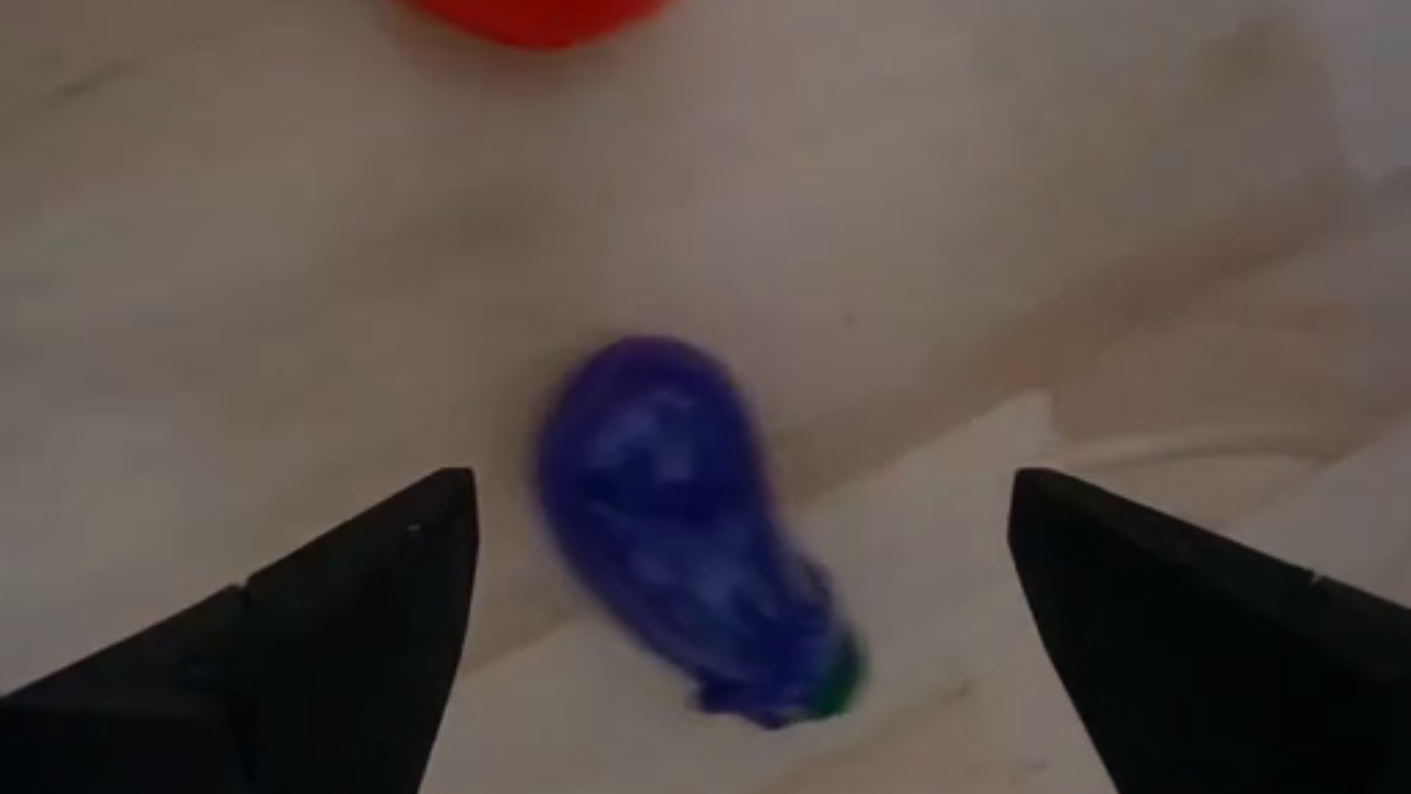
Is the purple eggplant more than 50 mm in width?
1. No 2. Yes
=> 1.
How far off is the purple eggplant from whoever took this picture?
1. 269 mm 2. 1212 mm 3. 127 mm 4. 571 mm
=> 3.
